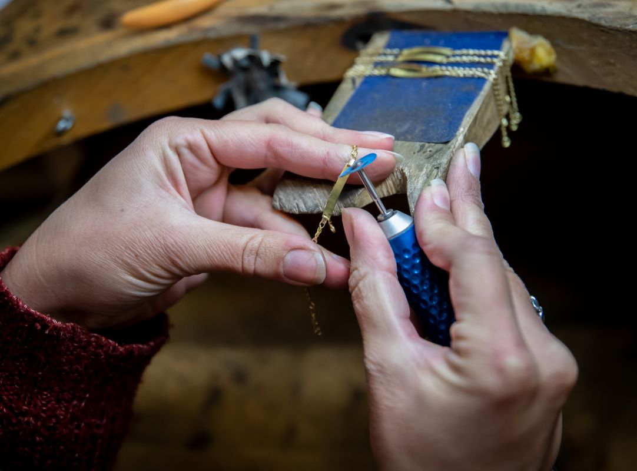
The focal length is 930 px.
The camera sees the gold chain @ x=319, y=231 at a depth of 47 cm.
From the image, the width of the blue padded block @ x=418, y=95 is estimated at 7 cm.
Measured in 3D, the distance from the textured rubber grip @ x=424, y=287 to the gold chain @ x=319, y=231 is 6 cm.
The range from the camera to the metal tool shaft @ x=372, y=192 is 45 cm.
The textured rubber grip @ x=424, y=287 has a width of 2 cm.
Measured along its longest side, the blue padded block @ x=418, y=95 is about 11 cm.
